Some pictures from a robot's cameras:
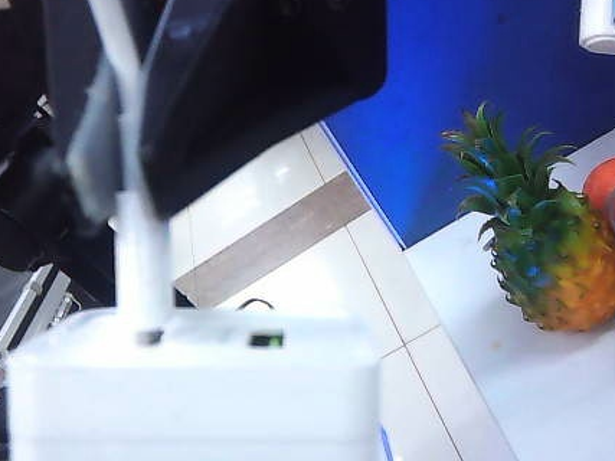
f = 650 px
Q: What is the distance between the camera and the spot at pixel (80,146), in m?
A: It's about 0.080 m away.
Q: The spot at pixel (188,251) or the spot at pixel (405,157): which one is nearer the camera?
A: The nearer one is the spot at pixel (405,157).
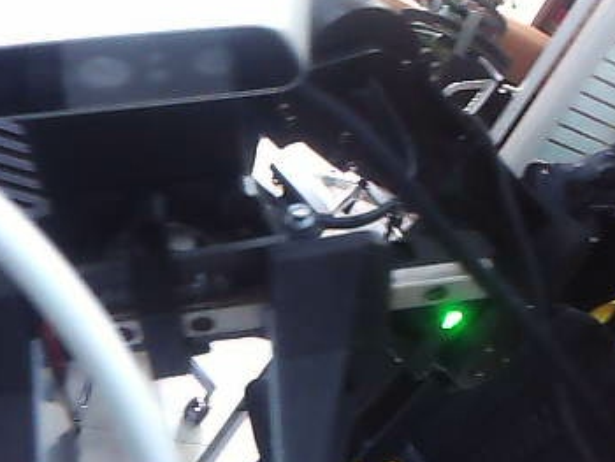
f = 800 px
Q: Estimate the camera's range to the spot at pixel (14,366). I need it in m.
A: Estimated at 0.181 m.
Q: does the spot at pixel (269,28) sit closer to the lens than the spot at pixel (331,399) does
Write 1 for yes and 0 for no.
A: 1
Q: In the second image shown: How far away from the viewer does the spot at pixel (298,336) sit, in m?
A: Its depth is about 0.177 m.
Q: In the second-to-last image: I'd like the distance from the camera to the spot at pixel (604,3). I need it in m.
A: The camera is 0.610 m from the spot at pixel (604,3).
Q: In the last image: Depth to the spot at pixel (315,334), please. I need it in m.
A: Depth: 0.178 m.
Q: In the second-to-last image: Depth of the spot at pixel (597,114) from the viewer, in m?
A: It's 0.740 m away.
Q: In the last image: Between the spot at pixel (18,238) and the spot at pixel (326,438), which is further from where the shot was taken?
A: The spot at pixel (326,438), by depth.
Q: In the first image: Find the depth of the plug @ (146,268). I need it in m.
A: 0.083 m.
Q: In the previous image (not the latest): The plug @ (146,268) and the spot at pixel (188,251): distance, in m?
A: Roughly 2.545 m.
